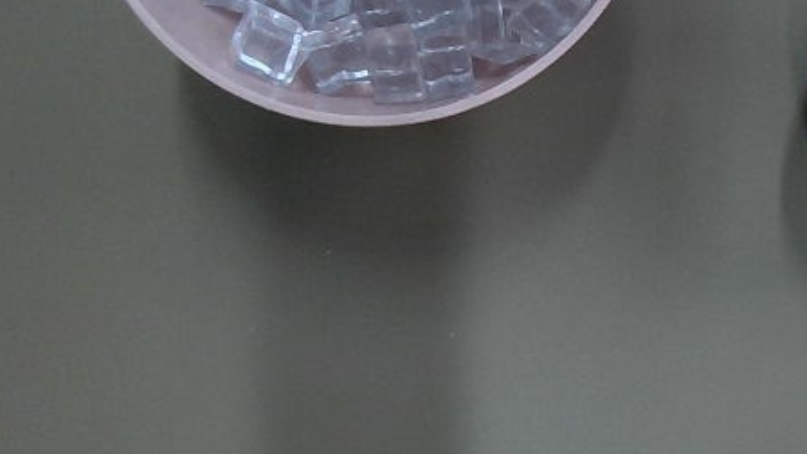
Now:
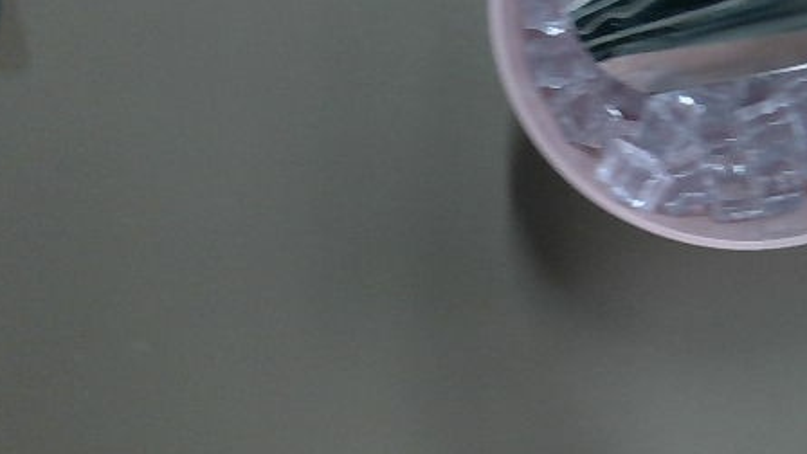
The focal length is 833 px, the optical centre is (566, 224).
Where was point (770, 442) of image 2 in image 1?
[459, 350]
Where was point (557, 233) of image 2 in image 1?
[234, 117]
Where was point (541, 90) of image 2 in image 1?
out of view
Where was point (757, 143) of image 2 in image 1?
[418, 12]
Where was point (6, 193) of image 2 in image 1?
out of view
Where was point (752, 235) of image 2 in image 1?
[385, 111]
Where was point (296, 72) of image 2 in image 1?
out of view
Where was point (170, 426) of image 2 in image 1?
out of view
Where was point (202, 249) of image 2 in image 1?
out of view
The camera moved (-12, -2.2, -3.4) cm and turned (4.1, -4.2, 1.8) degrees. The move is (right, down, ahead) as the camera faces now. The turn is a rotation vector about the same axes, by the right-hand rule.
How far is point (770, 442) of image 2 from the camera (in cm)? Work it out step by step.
In image 1: (459, 350)
Lens distortion: small
Corrected for the turn = (459, 350) rotated by (-4.1, 4.2, -1.8) degrees = (525, 413)
Parallax in x = 525 - 770 = -245 px
Pixels from centre = 525 - 566 = -41 px
Depth = (focal length * move right - pixels from centre * move ahead) / parallax = (833 * (-12) - (-41) * (-3.4)) / (-245) = (-9996 - 139.4) / (-245) = -10135.4 / (-245) = 41.4 cm
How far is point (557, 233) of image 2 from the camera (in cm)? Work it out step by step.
In image 1: (234, 117)
Lens distortion: small
Corrected for the turn = (234, 117) rotated by (-4.1, 4.2, -1.8) degrees = (303, 188)
Parallax in x = 303 - 557 = -254 px
Pixels from centre = 303 - 566 = -263 px
Depth = (focal length * move right - pixels from centre * move ahead) / parallax = (833 * (-12) - (-263) * (-3.4)) / (-254) = (-9996 - 894.2) / (-254) = -10890.2 / (-254) = 42.9 cm
